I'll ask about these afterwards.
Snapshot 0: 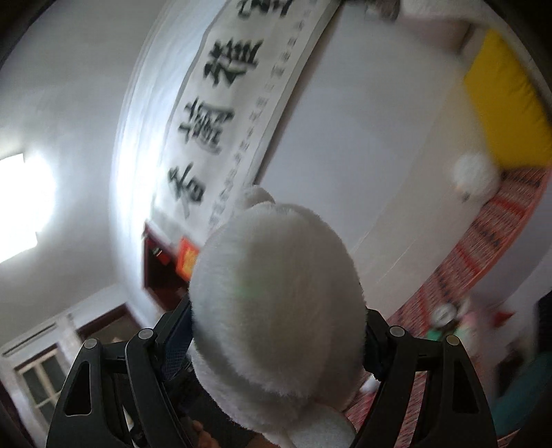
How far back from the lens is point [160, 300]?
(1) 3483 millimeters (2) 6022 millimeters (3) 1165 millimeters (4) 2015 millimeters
(4)
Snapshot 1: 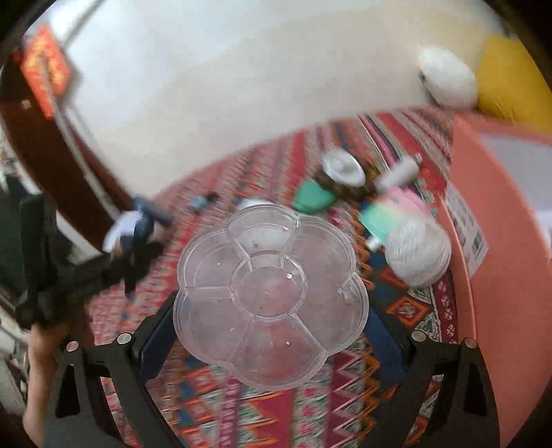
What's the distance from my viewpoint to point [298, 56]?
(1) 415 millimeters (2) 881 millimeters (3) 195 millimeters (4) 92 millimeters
(1)
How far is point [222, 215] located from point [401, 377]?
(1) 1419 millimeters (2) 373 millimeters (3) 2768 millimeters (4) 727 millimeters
(2)
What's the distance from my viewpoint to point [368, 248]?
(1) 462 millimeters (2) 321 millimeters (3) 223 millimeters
(3)
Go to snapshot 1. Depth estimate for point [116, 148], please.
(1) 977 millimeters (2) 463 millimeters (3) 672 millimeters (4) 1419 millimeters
(3)
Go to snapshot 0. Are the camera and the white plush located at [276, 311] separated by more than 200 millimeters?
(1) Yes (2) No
(2)
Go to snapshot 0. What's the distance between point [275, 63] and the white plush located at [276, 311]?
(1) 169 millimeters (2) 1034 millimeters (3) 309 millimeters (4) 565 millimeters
(2)
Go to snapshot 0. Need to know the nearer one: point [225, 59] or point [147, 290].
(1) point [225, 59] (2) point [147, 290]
(1)
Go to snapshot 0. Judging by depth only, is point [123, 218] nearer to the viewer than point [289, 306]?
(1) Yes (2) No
(2)
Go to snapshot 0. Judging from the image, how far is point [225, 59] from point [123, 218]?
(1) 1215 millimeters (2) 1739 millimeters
(2)
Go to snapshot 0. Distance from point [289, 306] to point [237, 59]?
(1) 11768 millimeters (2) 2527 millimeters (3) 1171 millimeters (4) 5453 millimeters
(3)
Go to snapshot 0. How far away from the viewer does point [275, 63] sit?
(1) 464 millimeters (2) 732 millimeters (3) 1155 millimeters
(2)
